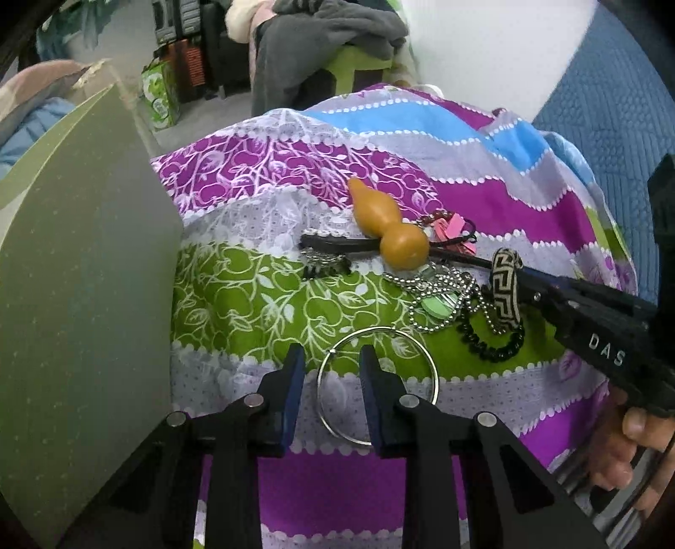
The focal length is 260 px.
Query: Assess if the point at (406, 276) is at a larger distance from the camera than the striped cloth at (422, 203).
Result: no
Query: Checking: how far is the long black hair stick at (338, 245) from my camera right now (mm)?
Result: 148 millimeters
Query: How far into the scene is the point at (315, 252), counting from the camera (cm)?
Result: 15.0 centimeters
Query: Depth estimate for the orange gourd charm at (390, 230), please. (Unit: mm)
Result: 136 millimeters
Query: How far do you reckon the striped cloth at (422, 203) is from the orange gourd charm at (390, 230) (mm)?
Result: 73 millimeters
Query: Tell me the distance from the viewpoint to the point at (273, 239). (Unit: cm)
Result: 14.9 centimeters
